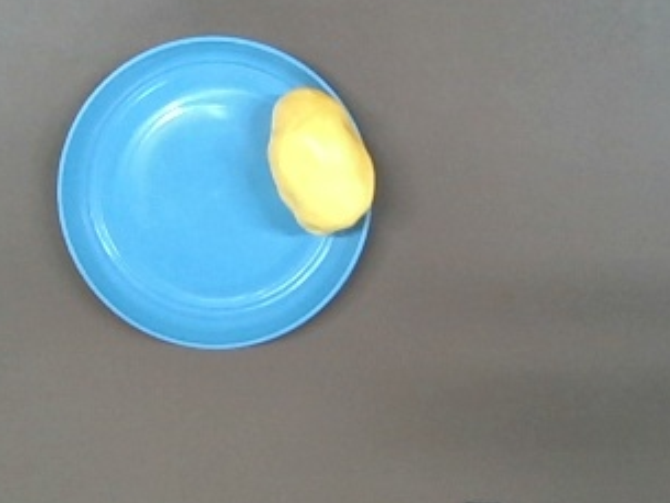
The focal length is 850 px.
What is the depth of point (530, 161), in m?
0.559
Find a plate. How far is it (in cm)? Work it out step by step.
Pixel: (179, 231)
Opposite edges: (167, 45), (247, 346)
Apparent size = √((247 - 167)² + (346 - 45)²) = 311 px
Actual size ≈ 20.1 cm
Distance = focal length × actual size / apparent size = 850 × 20.1 / 311 = 54.9 cm
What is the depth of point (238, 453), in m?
0.582
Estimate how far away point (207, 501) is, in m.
0.586
